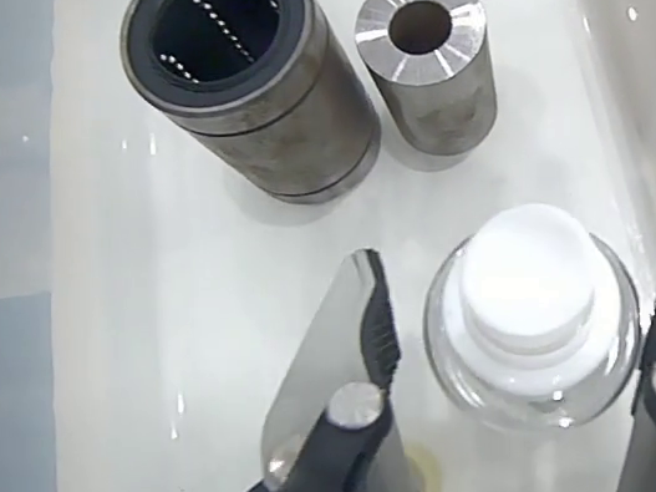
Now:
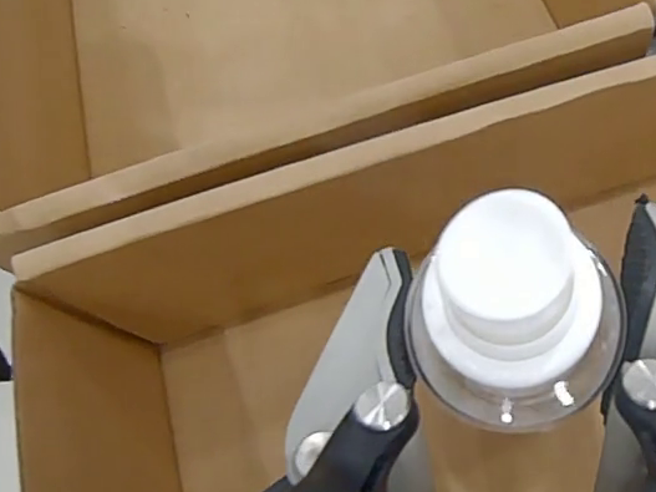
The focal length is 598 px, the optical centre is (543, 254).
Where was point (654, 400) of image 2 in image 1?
moved
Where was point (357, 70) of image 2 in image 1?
out of view
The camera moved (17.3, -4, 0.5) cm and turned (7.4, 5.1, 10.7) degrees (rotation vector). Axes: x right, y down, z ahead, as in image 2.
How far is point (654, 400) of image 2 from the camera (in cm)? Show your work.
Same point in image 1: it moved, so can't triangulate
Depth ≈ 8.6 cm
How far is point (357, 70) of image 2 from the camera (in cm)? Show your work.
Same point in image 1: out of view, so can't triangulate
Depth ≈ 25.4 cm
